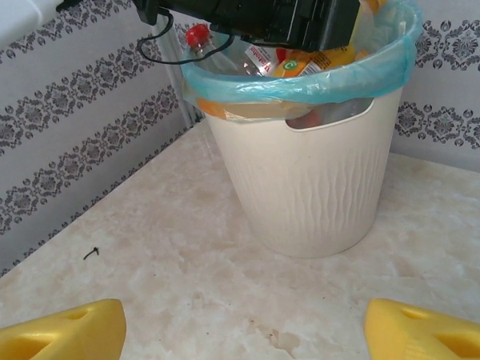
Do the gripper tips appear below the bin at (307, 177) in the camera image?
Yes.
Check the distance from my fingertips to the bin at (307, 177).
285 mm.
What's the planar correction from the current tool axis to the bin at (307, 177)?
74 mm right, 67 mm down.
